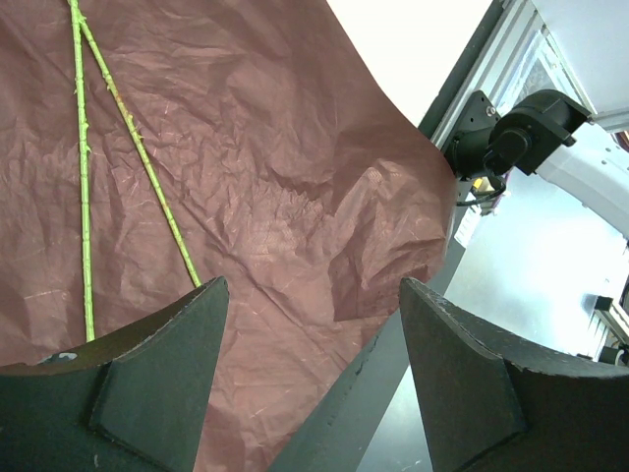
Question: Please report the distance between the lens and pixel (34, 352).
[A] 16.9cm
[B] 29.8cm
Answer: B

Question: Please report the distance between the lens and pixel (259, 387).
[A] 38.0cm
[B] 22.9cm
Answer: A

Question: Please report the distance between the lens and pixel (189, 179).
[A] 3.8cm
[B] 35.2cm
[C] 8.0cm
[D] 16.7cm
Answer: B

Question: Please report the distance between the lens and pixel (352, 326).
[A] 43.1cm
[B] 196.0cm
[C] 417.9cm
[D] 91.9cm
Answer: A

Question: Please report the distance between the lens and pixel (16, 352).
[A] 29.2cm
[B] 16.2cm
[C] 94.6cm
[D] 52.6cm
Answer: A

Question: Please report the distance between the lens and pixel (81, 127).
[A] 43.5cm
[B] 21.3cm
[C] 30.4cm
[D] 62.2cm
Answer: C

